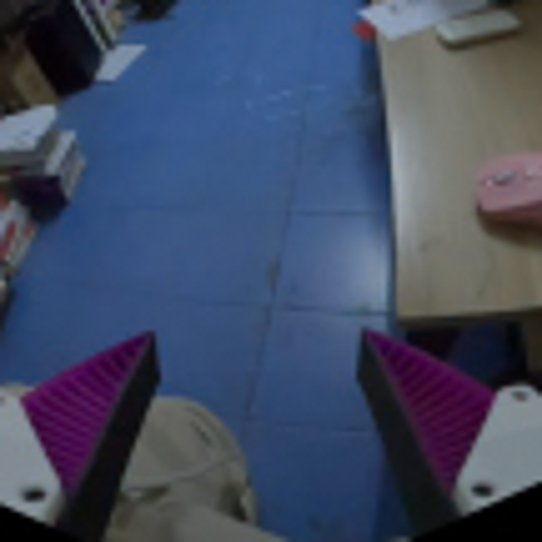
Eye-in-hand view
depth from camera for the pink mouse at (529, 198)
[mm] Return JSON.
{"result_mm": 303}
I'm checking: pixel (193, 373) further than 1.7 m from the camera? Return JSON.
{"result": false}
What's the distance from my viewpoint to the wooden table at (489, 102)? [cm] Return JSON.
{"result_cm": 39.5}
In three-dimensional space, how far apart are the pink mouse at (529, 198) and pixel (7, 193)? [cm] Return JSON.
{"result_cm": 177.2}
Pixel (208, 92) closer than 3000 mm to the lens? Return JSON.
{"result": true}
